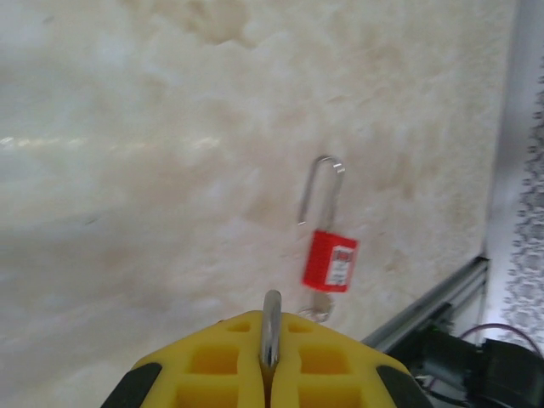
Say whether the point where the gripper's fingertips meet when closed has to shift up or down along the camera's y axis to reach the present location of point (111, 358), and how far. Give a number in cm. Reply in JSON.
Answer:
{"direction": "down", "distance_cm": 4.4}

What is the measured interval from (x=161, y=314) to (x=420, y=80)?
1.111ft

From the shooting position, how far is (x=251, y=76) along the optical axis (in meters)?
0.204

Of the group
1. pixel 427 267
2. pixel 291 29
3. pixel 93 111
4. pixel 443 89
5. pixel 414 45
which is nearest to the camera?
pixel 93 111

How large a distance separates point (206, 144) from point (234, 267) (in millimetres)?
81

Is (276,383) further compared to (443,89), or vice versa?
(443,89)

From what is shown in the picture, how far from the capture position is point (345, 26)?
257 millimetres

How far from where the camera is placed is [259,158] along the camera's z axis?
0.219 m

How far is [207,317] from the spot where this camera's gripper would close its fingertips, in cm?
12.7

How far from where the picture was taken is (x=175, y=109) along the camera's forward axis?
175 mm

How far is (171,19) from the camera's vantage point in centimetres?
16.5

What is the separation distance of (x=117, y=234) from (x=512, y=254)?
28.91 inches

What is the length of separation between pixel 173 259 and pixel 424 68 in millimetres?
331

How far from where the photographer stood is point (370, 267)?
0.342 m

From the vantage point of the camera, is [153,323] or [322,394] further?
[153,323]

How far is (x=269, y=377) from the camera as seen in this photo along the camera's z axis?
68 millimetres

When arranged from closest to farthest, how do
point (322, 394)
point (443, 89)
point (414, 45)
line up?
point (322, 394)
point (414, 45)
point (443, 89)

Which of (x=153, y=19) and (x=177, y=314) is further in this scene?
(x=177, y=314)

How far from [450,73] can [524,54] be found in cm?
31.0

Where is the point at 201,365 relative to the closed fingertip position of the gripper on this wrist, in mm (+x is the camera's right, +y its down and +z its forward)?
(-15, 1, -21)

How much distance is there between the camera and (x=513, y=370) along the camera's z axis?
373 millimetres

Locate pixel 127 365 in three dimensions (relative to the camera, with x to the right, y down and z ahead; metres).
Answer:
(-0.075, 0.086, 0.179)

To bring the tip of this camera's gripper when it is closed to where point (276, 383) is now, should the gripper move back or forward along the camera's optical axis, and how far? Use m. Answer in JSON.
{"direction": "back", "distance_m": 0.033}

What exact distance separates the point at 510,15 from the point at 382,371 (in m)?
0.679

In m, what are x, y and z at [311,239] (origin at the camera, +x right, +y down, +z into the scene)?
(0.036, 0.026, 0.268)

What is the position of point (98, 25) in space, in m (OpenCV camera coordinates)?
(-0.073, -0.079, 0.144)

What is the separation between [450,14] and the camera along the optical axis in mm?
379
